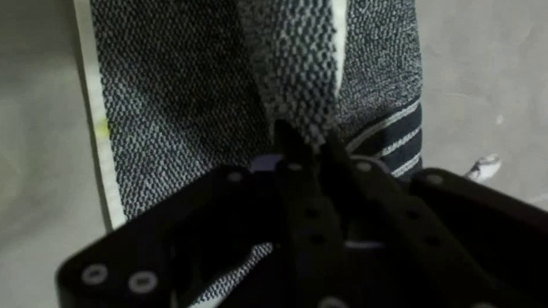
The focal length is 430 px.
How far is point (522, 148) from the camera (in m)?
0.403
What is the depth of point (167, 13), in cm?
24.8
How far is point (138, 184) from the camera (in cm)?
25.7
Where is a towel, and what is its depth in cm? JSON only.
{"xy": [227, 48], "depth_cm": 26.4}
